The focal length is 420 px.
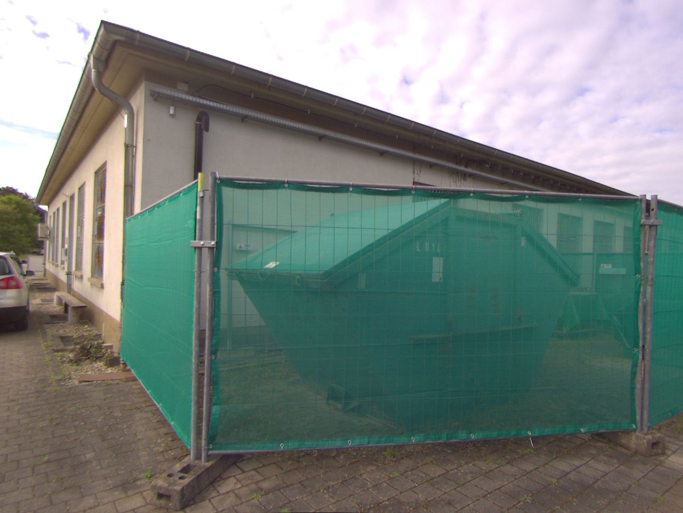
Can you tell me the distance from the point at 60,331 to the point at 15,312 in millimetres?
1020

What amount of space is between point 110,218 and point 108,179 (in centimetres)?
75

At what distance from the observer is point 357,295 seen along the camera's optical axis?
3.12m

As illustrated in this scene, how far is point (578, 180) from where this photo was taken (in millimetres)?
12863

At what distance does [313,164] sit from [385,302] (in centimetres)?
454

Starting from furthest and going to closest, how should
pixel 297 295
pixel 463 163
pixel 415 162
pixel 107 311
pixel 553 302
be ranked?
pixel 463 163 > pixel 415 162 > pixel 107 311 > pixel 553 302 > pixel 297 295

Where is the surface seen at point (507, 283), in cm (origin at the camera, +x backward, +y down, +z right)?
(-332, 20, 128)

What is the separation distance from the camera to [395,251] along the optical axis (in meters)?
3.23

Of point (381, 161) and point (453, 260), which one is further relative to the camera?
point (381, 161)

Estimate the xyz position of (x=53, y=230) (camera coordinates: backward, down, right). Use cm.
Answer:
(-1769, -108, -1251)

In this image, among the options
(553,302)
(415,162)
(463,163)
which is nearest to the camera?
(553,302)

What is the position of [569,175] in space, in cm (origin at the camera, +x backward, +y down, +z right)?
(-1228, -219, 645)

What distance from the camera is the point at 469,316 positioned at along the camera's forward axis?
330 centimetres

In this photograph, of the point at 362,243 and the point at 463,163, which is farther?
the point at 463,163

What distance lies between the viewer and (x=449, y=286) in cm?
342

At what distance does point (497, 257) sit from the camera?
10.8ft

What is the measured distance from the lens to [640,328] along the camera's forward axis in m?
3.56

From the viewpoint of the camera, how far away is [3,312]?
730cm

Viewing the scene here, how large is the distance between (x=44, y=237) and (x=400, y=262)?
2606 cm

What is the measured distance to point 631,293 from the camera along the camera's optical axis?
3571 millimetres

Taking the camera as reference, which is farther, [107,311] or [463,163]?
[463,163]

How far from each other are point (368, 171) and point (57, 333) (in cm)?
639

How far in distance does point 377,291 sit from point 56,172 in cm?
1532
